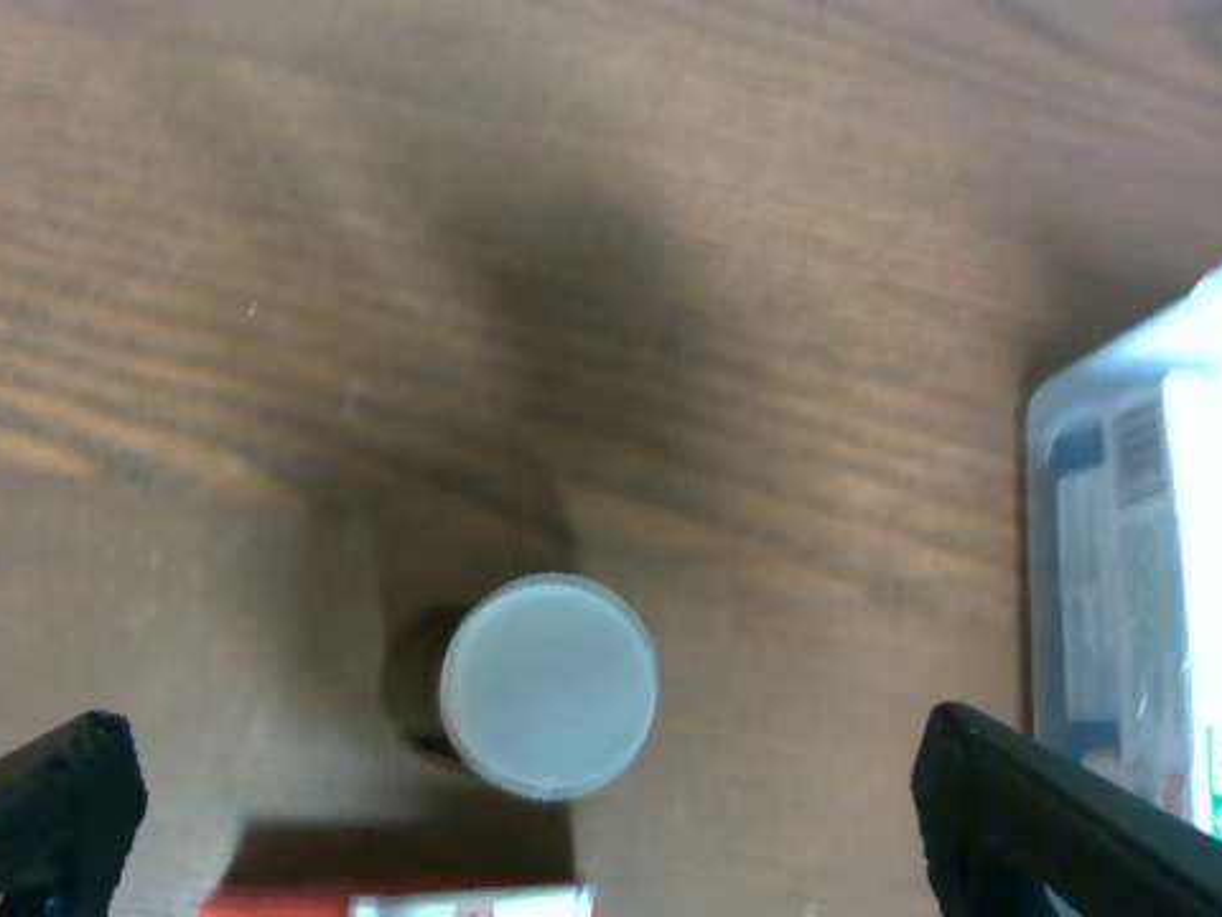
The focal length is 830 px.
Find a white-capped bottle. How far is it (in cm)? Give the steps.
Location: (548, 683)
Opposite edges: (480, 777), (573, 573)
Size in pixels = sqrt((573 - 480)^2 + (777 - 573)^2) = 224 px
Actual size: about 3.2 cm
Depth = focal length * actual size / size in pixels = 830 * 3.2 / 224 = 11.9 cm
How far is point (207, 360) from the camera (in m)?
0.24
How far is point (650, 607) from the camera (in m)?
0.23
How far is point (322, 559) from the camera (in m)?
0.23
